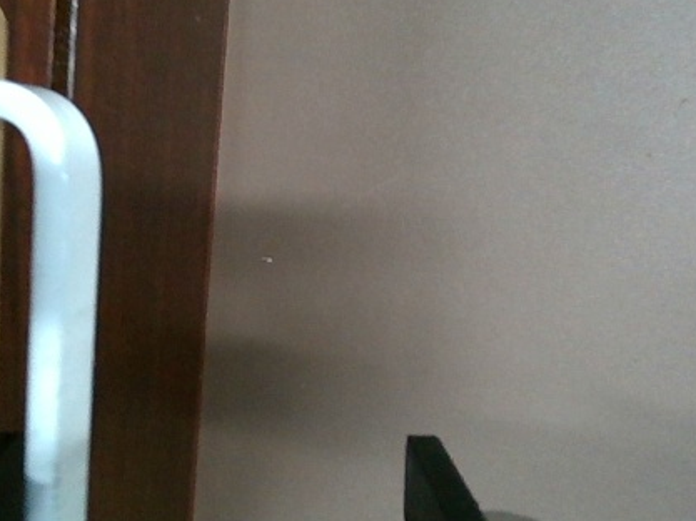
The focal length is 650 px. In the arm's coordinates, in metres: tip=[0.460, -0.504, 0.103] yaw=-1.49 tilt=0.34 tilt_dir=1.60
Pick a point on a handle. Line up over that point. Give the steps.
Handle: pixel (67, 167)
Where the gripper would land: (319, 355)
Offset right in the image ≈ -0.011 m
Offset up in the image ≈ 0.076 m
Image right, in the arm's axes = (cos(yaw), sin(yaw)) = (cos(-1.49), sin(-1.49)) = (0.081, -0.997)
Image up, in the arm's axes = (-sin(yaw), cos(yaw)) = (0.997, 0.081)
Move = offset right × image right + offset up × image up = -0.011 × (0.081, -0.997) + 0.076 × (0.997, 0.081) = (0.075, 0.017) m
Goal = tip + move = (0.460, -0.504) + (0.075, 0.017) = (0.535, -0.487) m
Length of the move = √(0.075² + 0.017²) = 0.077 m
Lined up to begin with (within 0.02 m)? 0.077 ≥ 0.02, so no
